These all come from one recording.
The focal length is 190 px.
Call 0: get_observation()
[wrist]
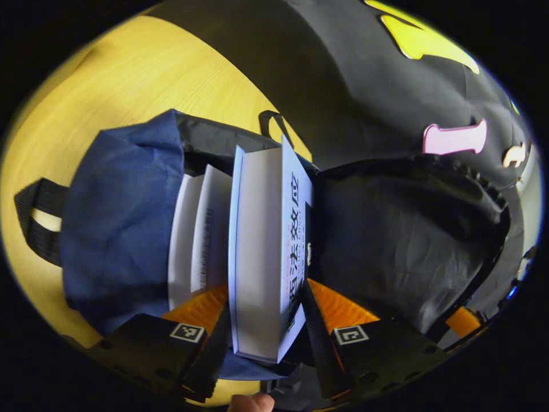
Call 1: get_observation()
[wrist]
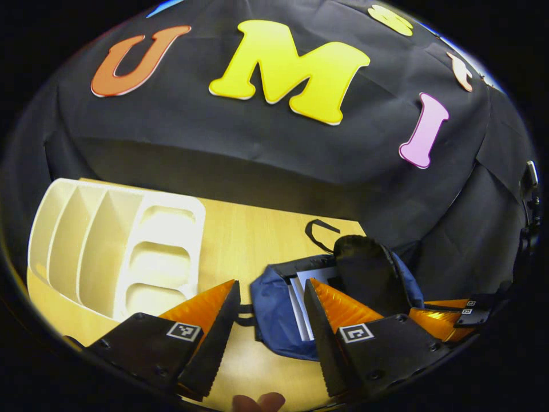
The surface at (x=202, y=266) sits 36 centimetres from the camera.
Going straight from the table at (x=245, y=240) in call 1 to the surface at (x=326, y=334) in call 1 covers 41 centimetres.
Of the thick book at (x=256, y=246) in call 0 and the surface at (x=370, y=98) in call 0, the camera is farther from the surface at (x=370, y=98) in call 0.
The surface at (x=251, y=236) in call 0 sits 10 centimetres from the camera.
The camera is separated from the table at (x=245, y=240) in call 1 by 46 centimetres.
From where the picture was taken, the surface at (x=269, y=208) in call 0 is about 10 centimetres away.
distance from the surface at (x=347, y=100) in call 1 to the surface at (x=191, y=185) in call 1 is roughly 50 centimetres
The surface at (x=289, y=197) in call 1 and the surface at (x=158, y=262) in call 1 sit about 44 centimetres from each other.
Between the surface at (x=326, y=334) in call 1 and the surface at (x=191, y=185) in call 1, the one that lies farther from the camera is the surface at (x=191, y=185) in call 1.
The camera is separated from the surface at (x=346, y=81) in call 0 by 26 centimetres.
